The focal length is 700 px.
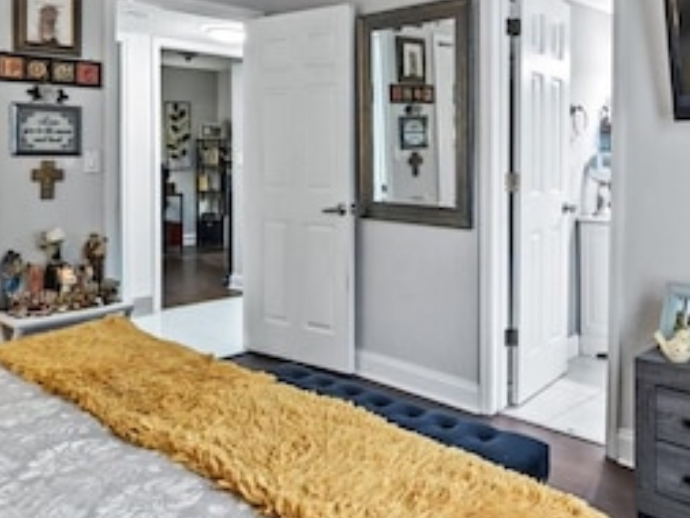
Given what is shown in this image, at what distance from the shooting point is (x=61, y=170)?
3693 mm

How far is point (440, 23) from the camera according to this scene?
3.28 meters

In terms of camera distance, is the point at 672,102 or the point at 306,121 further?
the point at 306,121

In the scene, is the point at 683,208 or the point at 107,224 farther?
the point at 107,224

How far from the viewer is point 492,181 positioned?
10.4 feet

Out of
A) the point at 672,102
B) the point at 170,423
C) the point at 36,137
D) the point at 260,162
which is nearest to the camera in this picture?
the point at 170,423

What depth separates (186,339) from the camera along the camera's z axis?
5.01 meters

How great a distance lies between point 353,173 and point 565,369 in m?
1.61

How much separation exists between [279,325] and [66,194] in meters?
1.35

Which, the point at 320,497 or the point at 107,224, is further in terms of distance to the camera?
the point at 107,224

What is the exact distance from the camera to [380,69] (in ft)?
12.0

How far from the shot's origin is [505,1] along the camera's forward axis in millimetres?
3042

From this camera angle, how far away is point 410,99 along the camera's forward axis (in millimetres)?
3537

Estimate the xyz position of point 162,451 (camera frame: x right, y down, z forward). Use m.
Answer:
(-0.35, 0.37, 1.59)

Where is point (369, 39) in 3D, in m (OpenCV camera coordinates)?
(0.14, -1.19, 3.65)

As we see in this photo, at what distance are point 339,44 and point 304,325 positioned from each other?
1.58m

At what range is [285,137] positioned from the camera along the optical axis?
4.10m

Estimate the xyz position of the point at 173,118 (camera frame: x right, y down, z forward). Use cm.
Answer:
(-202, -177, 880)

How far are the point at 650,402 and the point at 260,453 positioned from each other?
1353 millimetres

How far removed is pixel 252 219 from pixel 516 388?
189cm

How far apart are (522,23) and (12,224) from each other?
259cm

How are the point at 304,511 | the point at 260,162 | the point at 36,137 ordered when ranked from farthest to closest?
the point at 260,162 > the point at 36,137 > the point at 304,511

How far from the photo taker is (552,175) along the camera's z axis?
3.60m
